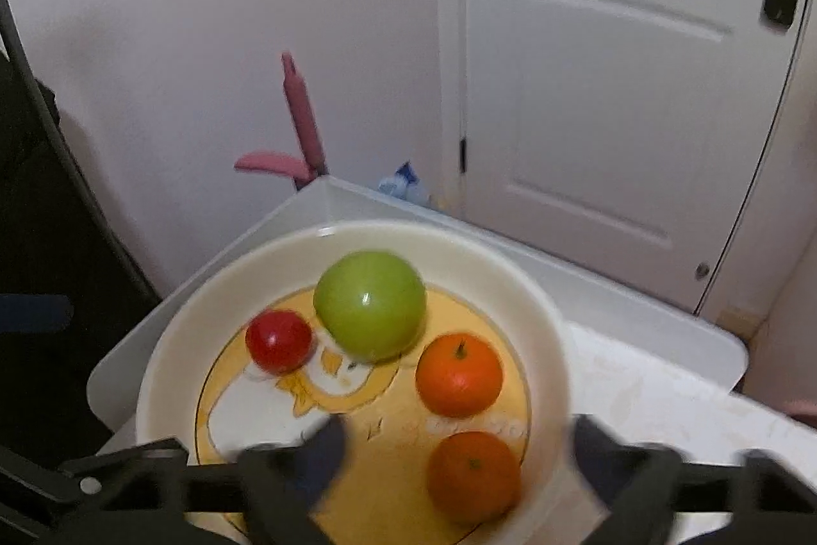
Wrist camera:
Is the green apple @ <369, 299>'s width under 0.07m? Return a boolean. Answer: true
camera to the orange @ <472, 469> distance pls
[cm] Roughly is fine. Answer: Somewhere near 17cm.
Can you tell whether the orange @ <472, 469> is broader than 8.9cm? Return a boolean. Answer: false
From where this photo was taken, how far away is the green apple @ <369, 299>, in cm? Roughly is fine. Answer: Close to 21cm.
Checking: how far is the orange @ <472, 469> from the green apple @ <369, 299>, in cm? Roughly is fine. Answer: About 9cm, straight-line.
